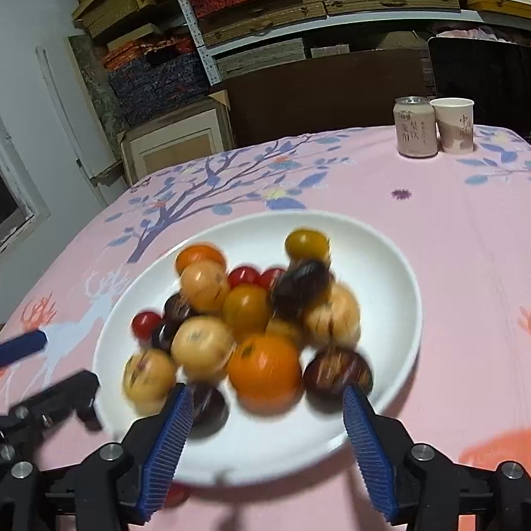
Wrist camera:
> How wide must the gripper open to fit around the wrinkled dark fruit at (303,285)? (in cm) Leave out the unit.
2.7
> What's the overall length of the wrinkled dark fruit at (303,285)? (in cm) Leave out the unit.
4.3
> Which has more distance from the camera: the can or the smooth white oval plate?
can
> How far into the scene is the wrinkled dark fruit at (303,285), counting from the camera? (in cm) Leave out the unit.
19.8
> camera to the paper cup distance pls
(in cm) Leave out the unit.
35.2
